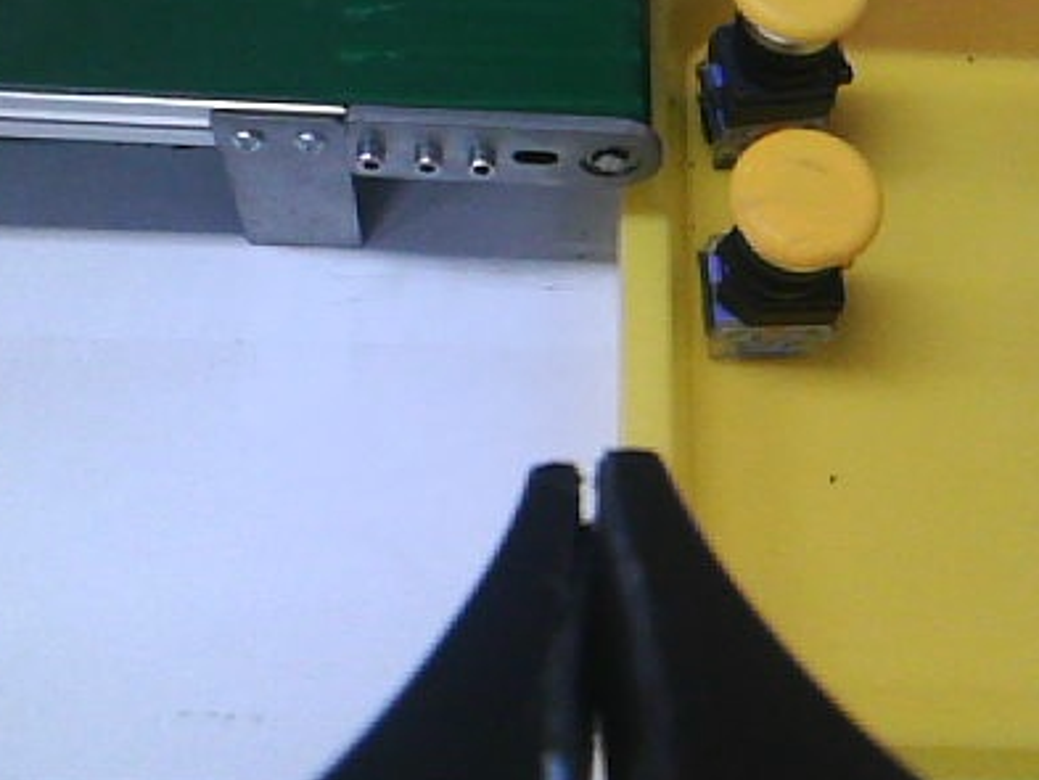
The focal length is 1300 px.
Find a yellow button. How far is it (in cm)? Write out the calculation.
Position in the image: (802, 194)
Opposite edges: (731, 200), (881, 200)
Span in pixels = 881 - 731 = 150 px
Real span ≈ 3.7 cm
Distance from the camera = focal length · real span / span in pixels = 1300 · 3.7 / 150 = 32.1 cm
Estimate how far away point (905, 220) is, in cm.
40.1
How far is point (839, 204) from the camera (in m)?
0.315
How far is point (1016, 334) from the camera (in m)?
0.384
